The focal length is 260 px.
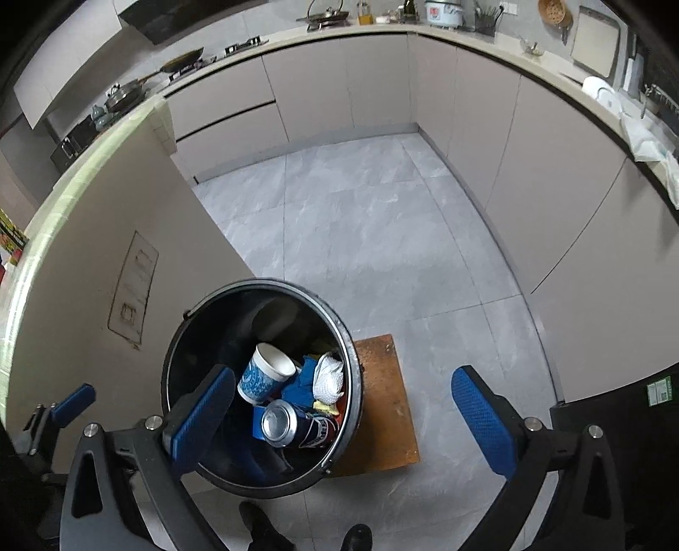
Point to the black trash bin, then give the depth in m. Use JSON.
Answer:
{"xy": [183, 339], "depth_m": 0.288}

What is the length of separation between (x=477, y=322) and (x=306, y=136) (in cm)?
149.4

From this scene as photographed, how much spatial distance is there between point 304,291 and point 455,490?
87.6 cm

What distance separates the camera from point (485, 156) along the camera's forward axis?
33.92 inches

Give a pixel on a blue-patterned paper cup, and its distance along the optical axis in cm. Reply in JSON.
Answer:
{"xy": [265, 375], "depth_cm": 36.1}

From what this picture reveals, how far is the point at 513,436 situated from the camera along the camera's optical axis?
0.06m

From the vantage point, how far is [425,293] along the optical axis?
0.99m

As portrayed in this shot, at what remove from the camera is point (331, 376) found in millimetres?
356

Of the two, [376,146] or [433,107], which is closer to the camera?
[433,107]

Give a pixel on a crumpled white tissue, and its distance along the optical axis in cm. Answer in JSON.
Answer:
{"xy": [329, 379], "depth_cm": 35.1}

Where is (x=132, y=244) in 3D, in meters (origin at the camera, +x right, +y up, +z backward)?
(-0.367, 0.085, -0.343)

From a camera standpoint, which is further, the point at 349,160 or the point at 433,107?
the point at 349,160

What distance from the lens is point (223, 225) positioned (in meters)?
1.36

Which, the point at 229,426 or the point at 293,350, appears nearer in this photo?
the point at 229,426

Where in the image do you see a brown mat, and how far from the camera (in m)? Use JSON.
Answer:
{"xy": [382, 407], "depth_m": 0.435}

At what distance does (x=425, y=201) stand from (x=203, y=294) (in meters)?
1.10

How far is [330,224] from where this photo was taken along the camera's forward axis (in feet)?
4.02

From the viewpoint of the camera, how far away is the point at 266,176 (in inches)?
59.58

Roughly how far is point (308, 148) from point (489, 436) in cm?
185.4

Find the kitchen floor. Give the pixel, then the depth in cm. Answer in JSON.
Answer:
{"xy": [374, 237], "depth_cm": 114.9}

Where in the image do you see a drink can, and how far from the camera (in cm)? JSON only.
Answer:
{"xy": [284, 426], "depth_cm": 29.1}

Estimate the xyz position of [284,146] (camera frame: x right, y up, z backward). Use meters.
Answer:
(-0.391, 0.991, -1.538)

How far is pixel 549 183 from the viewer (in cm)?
54.8
